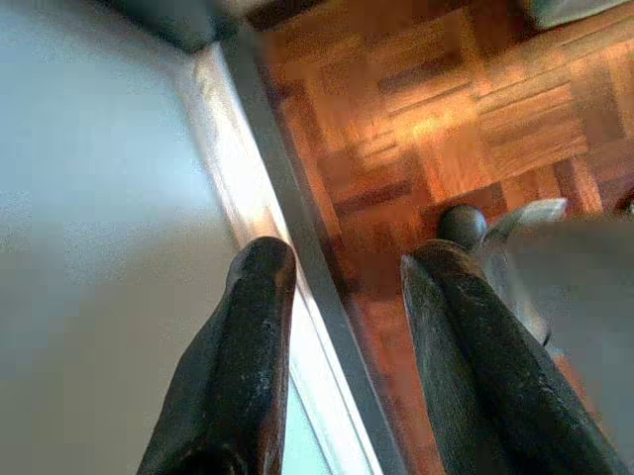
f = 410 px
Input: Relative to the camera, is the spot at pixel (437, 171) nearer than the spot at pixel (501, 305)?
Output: no
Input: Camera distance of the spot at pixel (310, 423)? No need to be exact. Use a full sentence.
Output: The distance between the camera and the spot at pixel (310, 423) comes out to 0.65 meters.
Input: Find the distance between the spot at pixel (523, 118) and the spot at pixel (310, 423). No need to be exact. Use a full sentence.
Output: The 3D distance between the spot at pixel (523, 118) and the spot at pixel (310, 423) comes to 0.59 meters.
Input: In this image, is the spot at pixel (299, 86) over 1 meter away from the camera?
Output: no
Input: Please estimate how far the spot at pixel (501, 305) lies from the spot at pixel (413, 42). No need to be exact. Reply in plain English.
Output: Straight-line distance, the spot at pixel (501, 305) to the spot at pixel (413, 42): 0.63 meters.
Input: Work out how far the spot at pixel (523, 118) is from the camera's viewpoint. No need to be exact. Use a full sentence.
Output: The spot at pixel (523, 118) appears at a camera distance of 0.61 meters.
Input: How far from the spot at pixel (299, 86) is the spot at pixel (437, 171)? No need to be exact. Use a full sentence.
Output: Between the spot at pixel (437, 171) and the spot at pixel (299, 86), the distance is 0.26 meters.
